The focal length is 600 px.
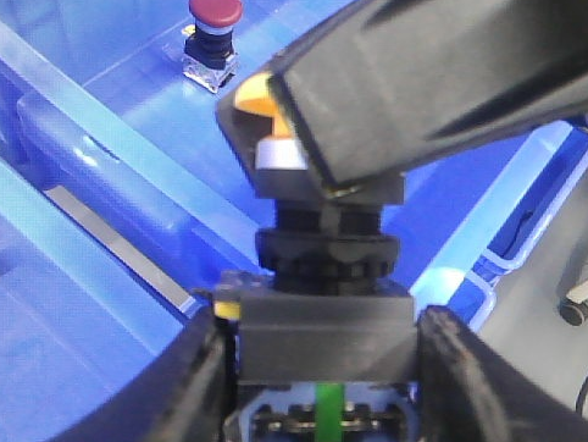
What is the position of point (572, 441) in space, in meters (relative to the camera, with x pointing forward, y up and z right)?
(0.072, -0.027, 0.034)

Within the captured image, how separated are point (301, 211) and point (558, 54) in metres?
0.05

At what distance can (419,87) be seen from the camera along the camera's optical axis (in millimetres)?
91

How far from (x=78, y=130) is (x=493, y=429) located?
0.792 ft

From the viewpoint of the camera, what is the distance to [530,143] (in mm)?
299

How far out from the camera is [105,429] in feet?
0.26

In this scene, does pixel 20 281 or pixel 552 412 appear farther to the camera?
pixel 20 281

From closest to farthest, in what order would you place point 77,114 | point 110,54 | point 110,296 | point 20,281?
point 110,296 → point 77,114 → point 20,281 → point 110,54

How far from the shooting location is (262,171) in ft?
0.37

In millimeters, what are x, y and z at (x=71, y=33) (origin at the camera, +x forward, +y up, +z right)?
(431, 133, -157)

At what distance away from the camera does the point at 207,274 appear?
294mm

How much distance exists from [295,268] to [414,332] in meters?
0.03

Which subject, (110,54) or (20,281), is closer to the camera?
(20,281)

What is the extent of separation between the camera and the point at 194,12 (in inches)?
16.88

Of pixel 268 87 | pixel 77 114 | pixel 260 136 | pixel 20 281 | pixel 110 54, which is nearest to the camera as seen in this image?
pixel 268 87

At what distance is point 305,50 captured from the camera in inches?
3.63

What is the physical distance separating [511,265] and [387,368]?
0.90 m

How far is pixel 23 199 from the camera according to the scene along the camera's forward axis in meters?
0.25

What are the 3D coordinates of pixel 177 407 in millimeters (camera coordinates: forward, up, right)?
(85, -26, -16)

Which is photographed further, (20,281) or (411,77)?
(20,281)

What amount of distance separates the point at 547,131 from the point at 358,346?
9.37 inches

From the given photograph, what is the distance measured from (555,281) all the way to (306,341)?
1512 millimetres

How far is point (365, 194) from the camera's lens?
107 mm
